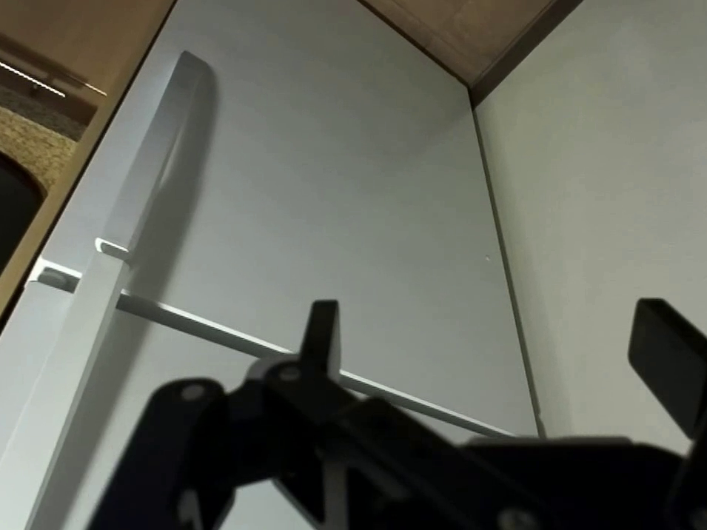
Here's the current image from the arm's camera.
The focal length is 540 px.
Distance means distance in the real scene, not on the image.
* **the spot at (370, 459) ↔ the spot at (183, 225) distance:** 62.5 cm.
* **measured depth of the spot at (370, 459):** 8.4 cm.
* **the pale wall at (688, 162) depth value:** 94.1 cm.
